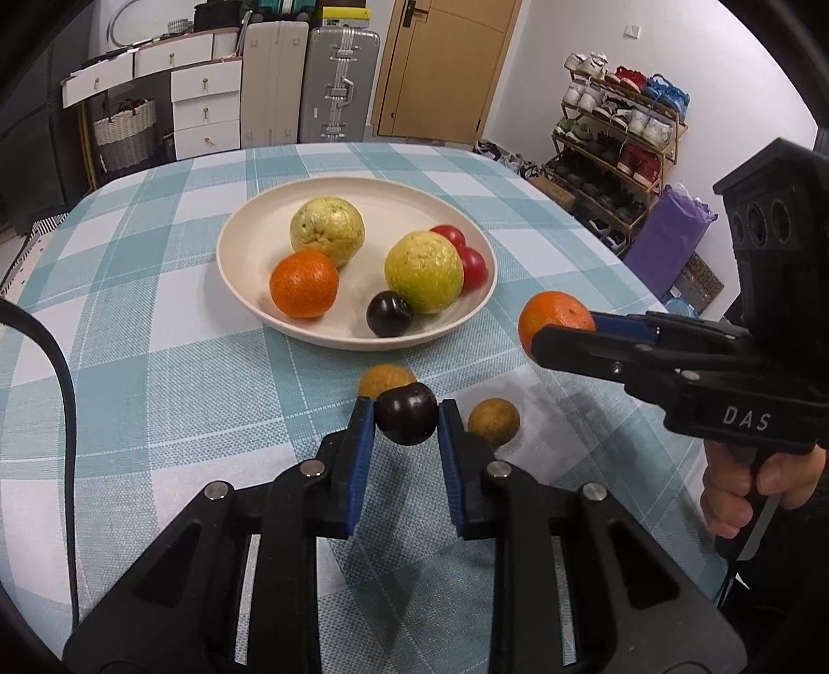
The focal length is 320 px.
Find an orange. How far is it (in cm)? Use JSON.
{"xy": [306, 279], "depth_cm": 16.3}
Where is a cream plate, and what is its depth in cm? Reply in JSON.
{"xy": [254, 239], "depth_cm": 21.8}
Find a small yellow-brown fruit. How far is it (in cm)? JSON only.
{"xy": [493, 420], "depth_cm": 14.3}
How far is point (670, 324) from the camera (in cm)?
13.0
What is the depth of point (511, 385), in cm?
18.5
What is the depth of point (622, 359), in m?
0.10
